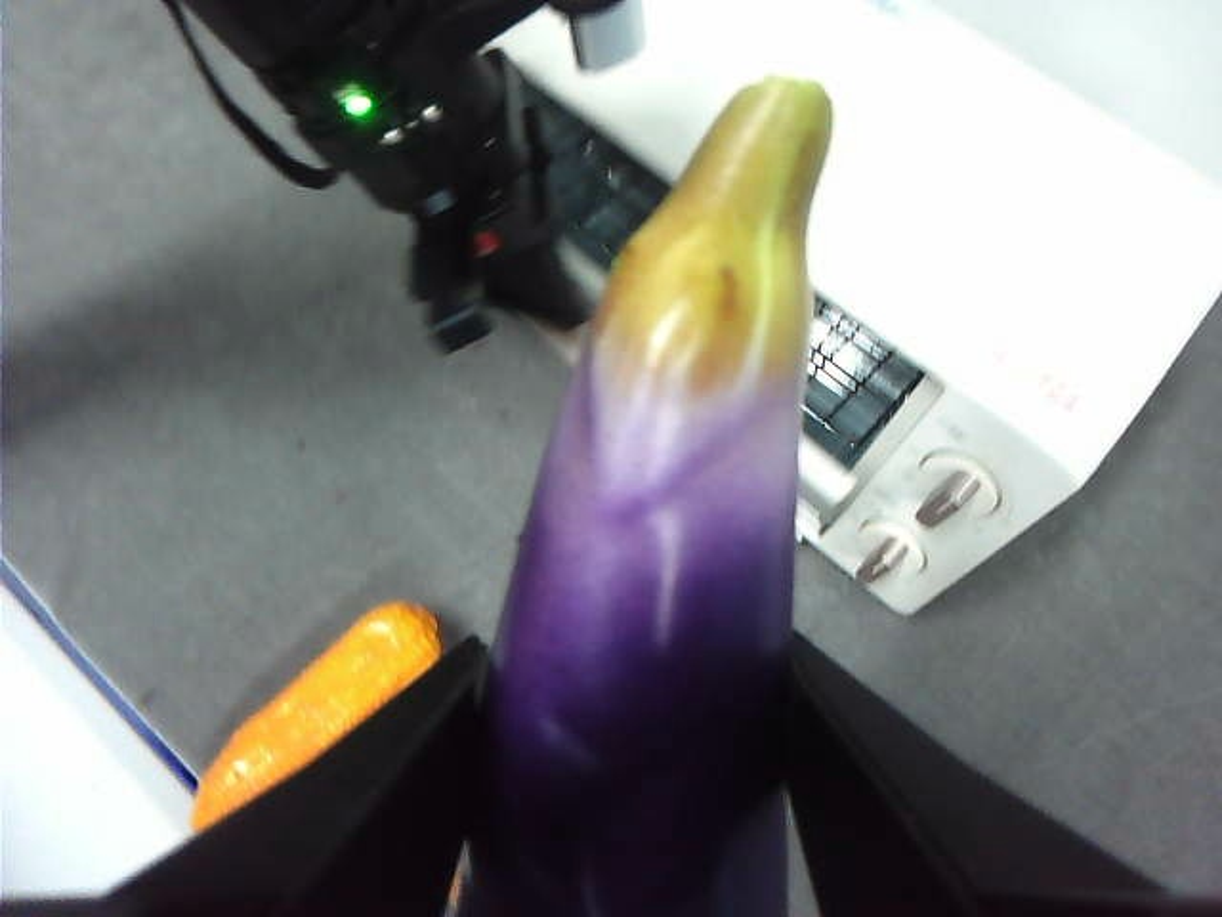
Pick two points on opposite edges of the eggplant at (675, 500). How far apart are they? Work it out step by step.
Actual span ≈ 2.9 cm
Edge pixels: (536, 492), (795, 507)
Apparent span = √((795 − 536)² + (507 − 492)²) = 259 px
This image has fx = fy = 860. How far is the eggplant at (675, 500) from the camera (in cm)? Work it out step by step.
Depth = focal length × actual span / apparent span = 860 × 2.9 / 259 = 9.6 cm
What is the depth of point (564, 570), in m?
0.09
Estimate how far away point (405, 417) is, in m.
0.53
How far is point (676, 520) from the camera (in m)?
0.09
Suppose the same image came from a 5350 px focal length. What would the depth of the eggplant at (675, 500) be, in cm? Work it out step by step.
Depth = focal length × actual span / apparent span = 5350 × 2.9 / 259 = 59.9 cm
